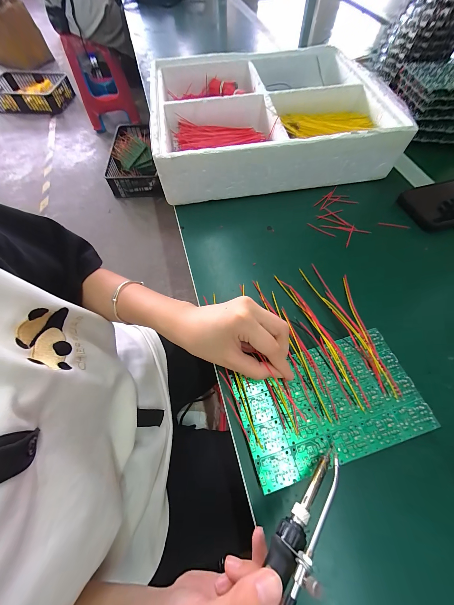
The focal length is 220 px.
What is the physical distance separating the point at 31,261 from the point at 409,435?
0.405m

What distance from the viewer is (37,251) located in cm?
24.5

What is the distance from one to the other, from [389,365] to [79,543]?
323mm

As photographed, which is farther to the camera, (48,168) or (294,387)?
(48,168)

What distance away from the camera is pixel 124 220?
142.1 centimetres

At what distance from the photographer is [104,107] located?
193.0 cm

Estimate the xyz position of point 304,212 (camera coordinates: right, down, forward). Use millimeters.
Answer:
(123, -141, 351)

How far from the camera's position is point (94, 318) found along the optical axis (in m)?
0.268

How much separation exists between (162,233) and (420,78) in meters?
1.195

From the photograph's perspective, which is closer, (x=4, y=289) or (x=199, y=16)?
(x=4, y=289)

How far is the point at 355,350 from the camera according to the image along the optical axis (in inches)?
9.50

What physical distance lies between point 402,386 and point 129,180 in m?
1.748

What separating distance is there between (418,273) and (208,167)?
0.345 metres

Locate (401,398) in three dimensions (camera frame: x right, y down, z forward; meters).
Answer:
(0.172, 0.094, 0.219)

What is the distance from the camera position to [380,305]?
348 mm

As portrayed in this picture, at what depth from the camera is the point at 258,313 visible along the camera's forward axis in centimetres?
21.1

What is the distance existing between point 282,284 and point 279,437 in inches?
6.85

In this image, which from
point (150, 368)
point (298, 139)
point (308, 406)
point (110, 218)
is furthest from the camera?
point (110, 218)

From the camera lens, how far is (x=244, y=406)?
0.724ft

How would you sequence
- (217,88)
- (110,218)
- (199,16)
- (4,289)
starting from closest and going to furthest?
(4,289), (217,88), (199,16), (110,218)

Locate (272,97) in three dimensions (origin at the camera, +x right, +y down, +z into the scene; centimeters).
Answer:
(7.9, -35.7, 38.8)

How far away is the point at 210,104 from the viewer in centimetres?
38.2

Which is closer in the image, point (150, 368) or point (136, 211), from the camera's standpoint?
point (150, 368)
